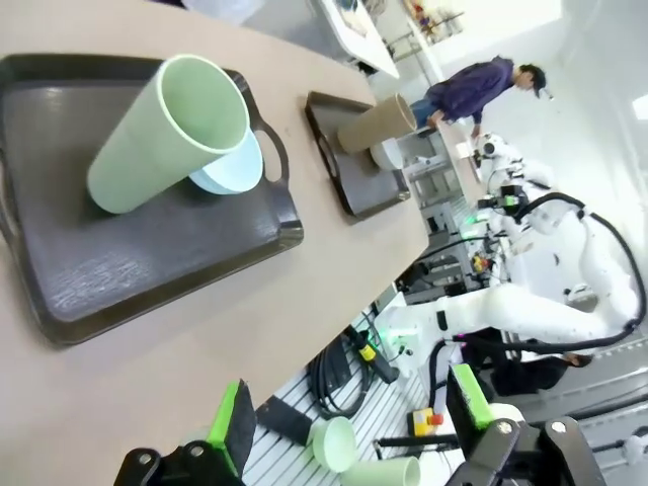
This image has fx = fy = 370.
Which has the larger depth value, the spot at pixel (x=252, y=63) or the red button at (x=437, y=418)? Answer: It's the red button at (x=437, y=418).
